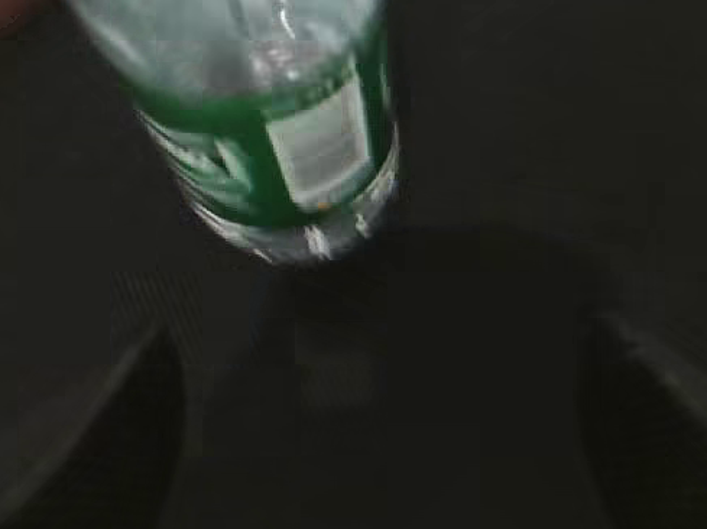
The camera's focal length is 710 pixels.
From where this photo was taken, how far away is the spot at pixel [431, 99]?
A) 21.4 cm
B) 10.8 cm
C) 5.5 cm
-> A) 21.4 cm
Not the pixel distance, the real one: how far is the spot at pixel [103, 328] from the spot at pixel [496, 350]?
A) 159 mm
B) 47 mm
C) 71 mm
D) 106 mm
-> D) 106 mm
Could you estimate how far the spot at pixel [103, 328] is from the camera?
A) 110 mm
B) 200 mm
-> B) 200 mm
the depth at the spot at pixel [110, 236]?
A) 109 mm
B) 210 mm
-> B) 210 mm
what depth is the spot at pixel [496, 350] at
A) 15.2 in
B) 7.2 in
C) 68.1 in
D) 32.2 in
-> B) 7.2 in
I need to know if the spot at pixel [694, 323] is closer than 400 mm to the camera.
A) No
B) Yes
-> B) Yes
